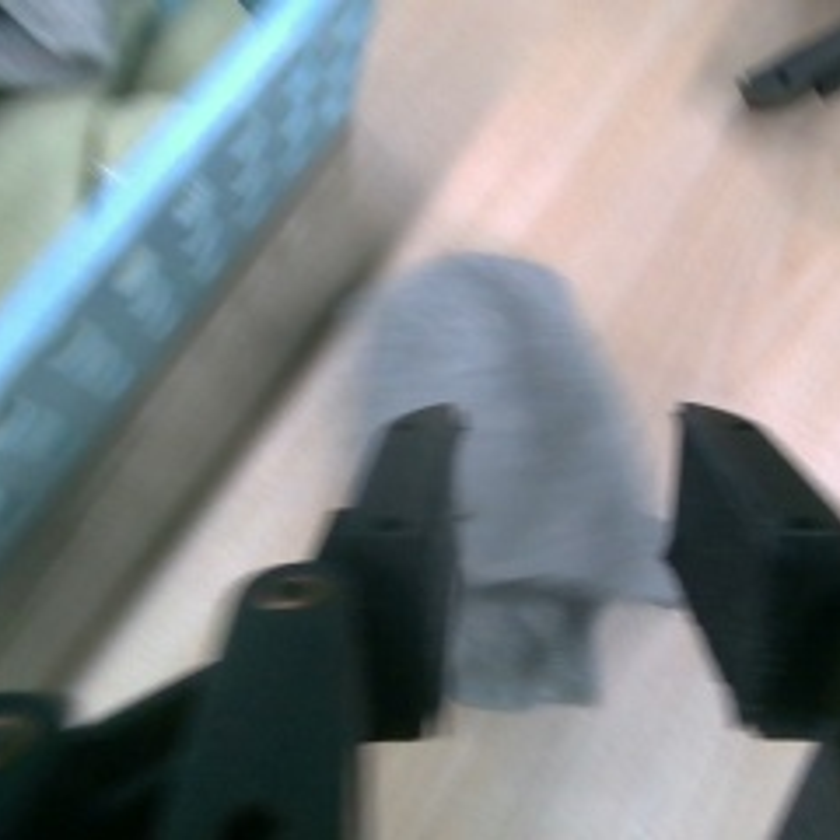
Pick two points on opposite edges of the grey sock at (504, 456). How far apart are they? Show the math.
Actual size ≈ 10.7 cm
Opposite edges: (431, 261), (594, 693)
Size in the image = √((594 − 431)² + (693 − 261)²) = 462 px
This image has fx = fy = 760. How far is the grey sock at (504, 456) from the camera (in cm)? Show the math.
Distance from the camera = focal length × actual size / size in the image = 760 × 10.7 / 462 = 17.6 cm
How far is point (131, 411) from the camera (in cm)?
16.7
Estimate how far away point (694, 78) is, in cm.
21.9
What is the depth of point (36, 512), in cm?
15.5
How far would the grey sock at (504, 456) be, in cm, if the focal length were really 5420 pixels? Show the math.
Distance from the camera = focal length × actual size / size in the image = 5420 × 10.7 / 462 = 125.5 cm
